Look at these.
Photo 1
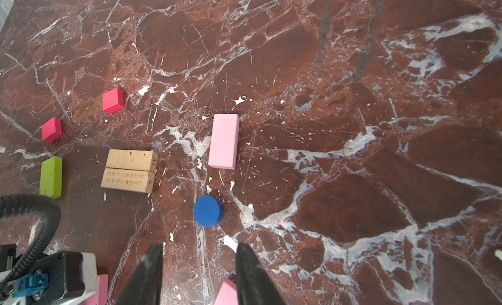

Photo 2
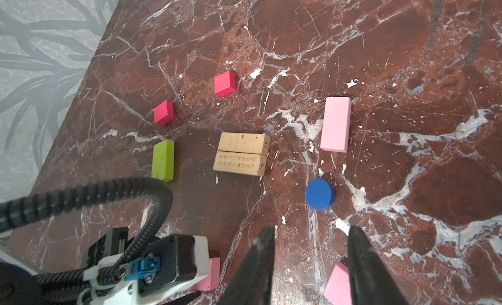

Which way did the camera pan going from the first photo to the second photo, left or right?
Left.
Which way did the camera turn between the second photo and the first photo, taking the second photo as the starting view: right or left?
Right.
